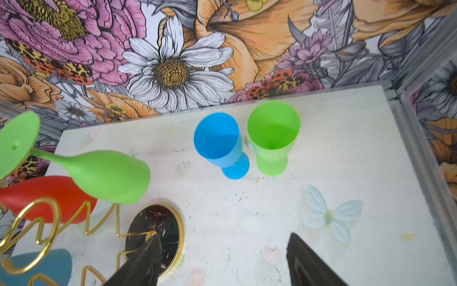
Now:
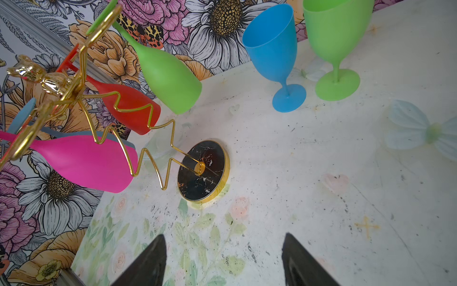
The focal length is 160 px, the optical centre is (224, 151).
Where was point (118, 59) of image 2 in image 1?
[18, 85]
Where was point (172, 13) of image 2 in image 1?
[105, 59]
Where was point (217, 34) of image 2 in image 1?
[163, 85]
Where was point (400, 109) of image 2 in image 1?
[311, 193]
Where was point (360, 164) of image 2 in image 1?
[288, 238]
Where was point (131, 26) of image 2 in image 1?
[41, 58]
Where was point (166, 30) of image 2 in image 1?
[97, 71]
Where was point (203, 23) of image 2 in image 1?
[145, 73]
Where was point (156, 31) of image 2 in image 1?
[82, 70]
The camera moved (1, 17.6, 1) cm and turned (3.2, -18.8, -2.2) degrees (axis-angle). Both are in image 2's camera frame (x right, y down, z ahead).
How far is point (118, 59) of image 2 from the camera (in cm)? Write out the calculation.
In image 1: (18, 85)
Lens distortion: small, but non-square pixels can throw off triangulation
Depth by eye: about 65.2 cm
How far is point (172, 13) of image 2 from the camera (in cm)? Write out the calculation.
In image 1: (105, 59)
Lens distortion: small, but non-square pixels can throw off triangulation
Depth by eye: about 46.0 cm
